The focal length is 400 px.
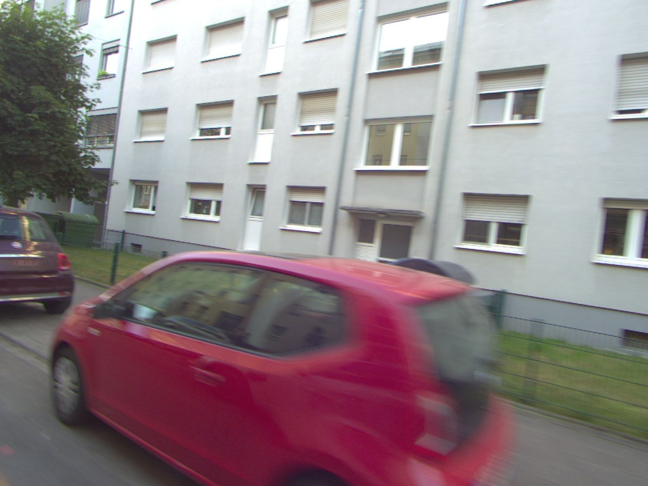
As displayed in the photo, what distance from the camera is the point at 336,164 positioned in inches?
456

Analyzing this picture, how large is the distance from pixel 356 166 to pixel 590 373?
7337 millimetres

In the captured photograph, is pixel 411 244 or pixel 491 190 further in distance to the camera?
pixel 411 244

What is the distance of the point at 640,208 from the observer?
7.96 m

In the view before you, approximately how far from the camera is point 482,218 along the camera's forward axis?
9499 mm

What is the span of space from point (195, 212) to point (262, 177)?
3.84m

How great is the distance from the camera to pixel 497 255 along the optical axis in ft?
29.8

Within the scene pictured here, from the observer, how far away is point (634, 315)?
7.70 meters

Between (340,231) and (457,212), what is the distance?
3.24m

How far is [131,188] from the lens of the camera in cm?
1698

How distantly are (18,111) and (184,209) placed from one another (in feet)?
18.0

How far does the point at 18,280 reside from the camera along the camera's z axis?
5289mm

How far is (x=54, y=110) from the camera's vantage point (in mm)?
11356

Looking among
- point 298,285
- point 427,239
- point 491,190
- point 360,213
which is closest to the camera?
point 298,285

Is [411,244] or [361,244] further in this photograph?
[361,244]

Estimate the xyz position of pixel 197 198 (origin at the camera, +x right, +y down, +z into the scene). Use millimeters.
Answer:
(-4689, -1567, 14877)

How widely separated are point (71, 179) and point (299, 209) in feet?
23.1

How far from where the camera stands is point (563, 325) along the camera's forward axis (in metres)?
8.30

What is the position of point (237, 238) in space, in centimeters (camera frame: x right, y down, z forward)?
(-288, -13, 1336)

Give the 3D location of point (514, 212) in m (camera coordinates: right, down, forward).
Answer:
(4.37, -0.68, 9.13)

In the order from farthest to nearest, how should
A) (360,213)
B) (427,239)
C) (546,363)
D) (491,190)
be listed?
(360,213), (427,239), (491,190), (546,363)

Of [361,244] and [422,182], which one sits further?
[361,244]

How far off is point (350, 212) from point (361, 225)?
583 mm
